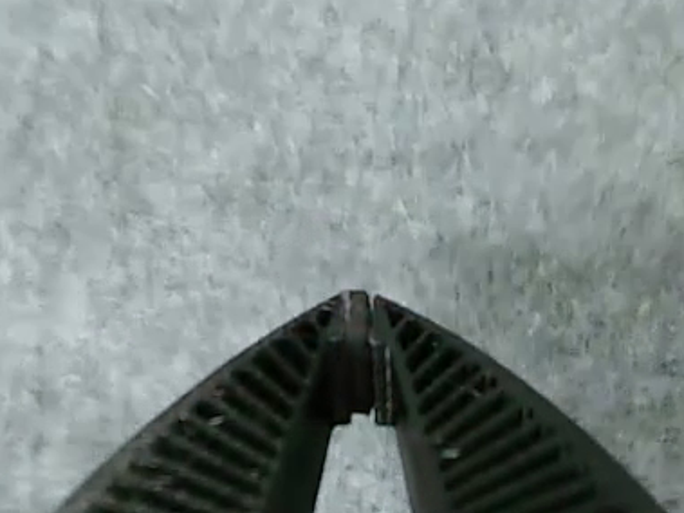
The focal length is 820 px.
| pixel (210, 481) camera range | 9.2 cm. |
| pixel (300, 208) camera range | 16.7 cm. |
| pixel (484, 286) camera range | 15.8 cm. |
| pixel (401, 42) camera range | 16.6 cm. |
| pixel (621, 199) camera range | 15.4 cm. |
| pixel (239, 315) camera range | 16.7 cm. |
